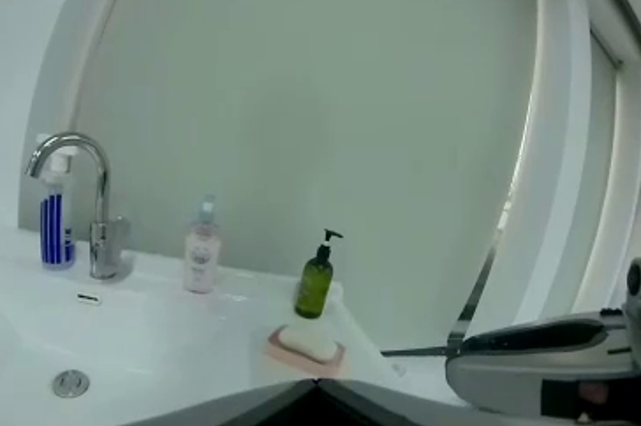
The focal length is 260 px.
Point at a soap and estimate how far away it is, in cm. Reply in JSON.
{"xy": [310, 342], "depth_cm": 40.8}
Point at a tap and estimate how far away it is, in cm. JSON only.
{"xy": [106, 231], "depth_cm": 37.2}
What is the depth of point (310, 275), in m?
0.520
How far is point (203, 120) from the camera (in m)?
0.619
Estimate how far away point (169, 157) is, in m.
0.619
